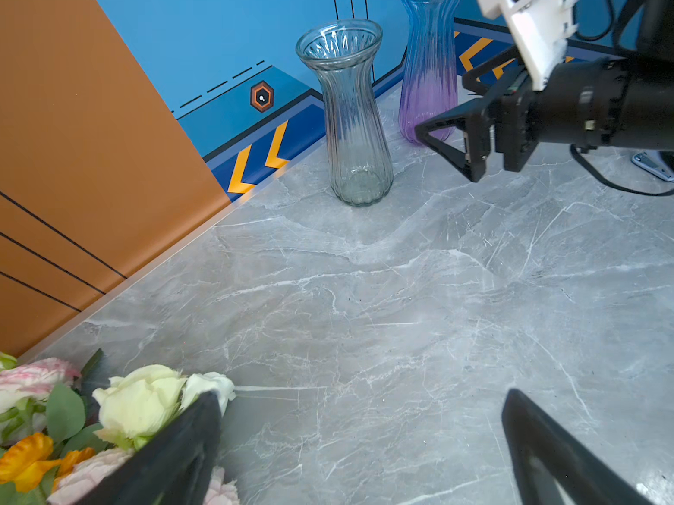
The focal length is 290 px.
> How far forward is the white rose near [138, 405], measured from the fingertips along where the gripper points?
~11.4cm.
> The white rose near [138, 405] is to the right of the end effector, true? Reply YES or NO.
NO.
